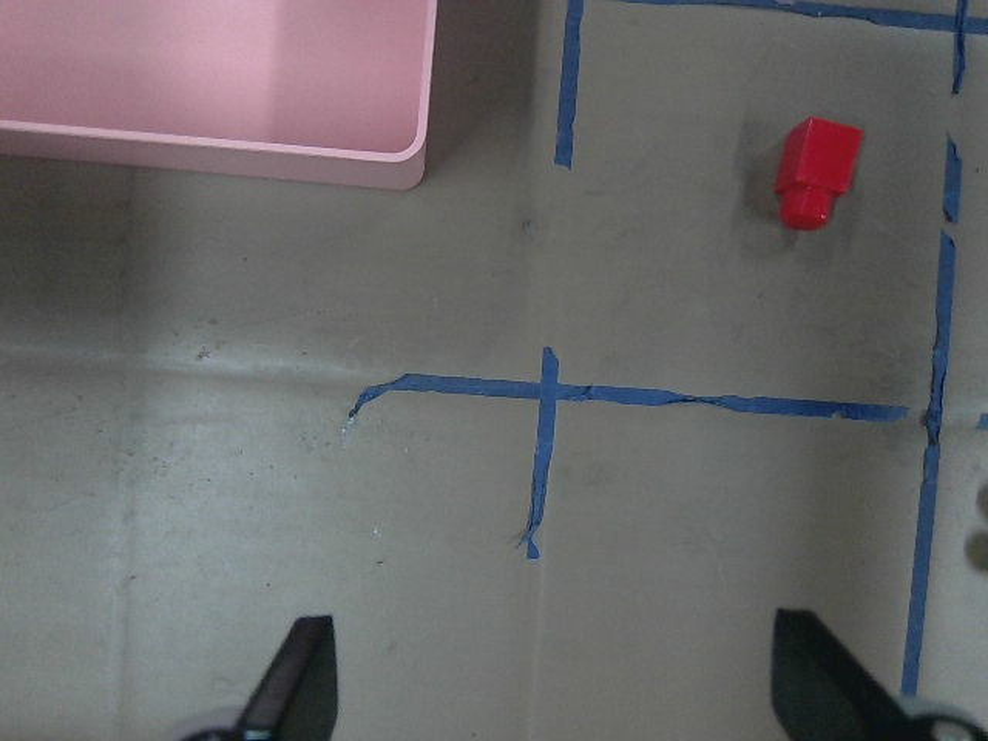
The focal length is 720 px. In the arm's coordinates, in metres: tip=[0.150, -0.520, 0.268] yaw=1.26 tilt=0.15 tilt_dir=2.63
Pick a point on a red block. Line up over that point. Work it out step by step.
Red block: at (822, 147)
Spot straight below the gripper: (505, 483)
Offset right in the picture ≈ 0.179 m
Offset up in the picture ≈ 0.187 m
Picture right, in the arm's axes = (cos(yaw), sin(yaw)) = (cos(1.26), sin(1.26)) = (0.306, 0.952)
Picture up, in the arm's axes = (-sin(yaw), cos(yaw)) = (-0.952, 0.306)
Move = offset right · picture right + offset up · picture up = 0.179 · (0.306, 0.952) + 0.187 · (-0.952, 0.306) = (-0.123, 0.228) m
Target = tip + move = (0.150, -0.520) + (-0.123, 0.228) = (0.027, -0.292) m
Distance to move = √((-0.123)² + 0.228²) = 0.259 m
Lined up to begin with (within 0.02 m)? 0.259 ≥ 0.02, so no
